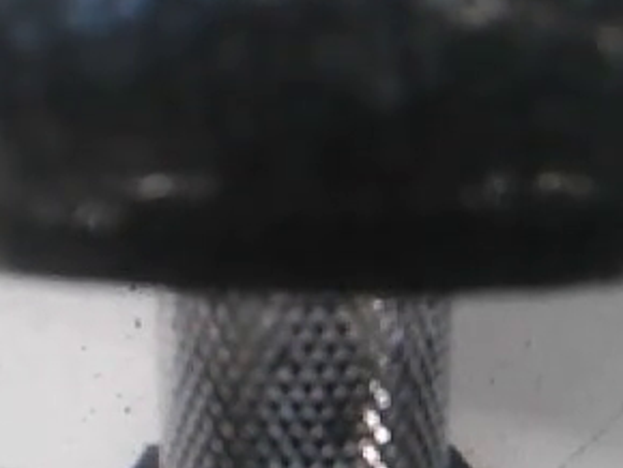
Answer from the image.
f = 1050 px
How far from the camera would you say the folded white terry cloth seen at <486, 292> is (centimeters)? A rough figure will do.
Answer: not in this picture
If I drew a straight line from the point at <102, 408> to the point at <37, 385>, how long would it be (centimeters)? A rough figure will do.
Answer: about 1 cm
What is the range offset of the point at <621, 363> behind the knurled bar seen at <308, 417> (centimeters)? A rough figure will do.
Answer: about 6 cm
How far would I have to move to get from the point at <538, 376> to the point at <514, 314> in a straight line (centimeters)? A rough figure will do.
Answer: about 1 cm
